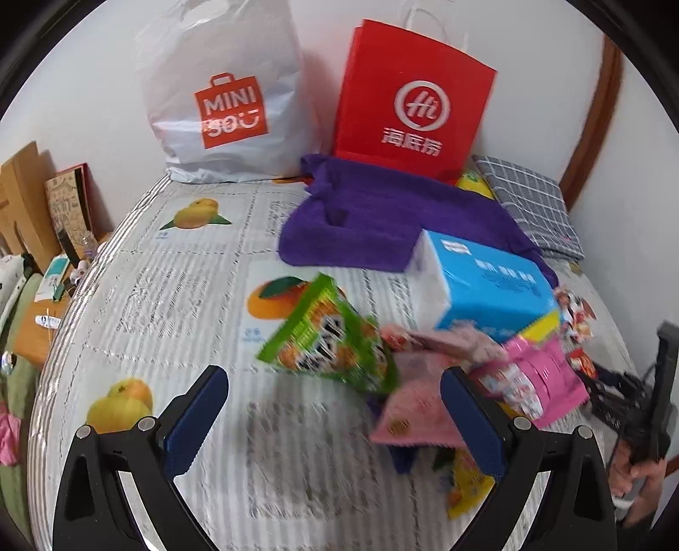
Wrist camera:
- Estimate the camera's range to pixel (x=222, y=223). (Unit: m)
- 0.267 meters
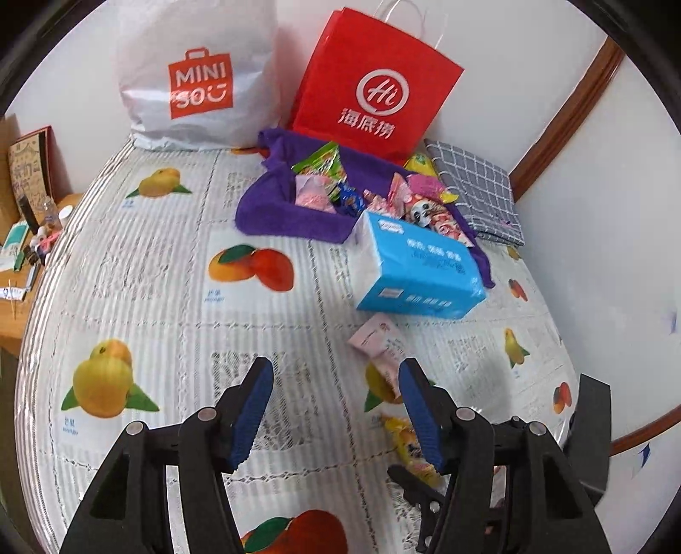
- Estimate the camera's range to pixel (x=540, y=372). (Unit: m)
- 0.330 meters
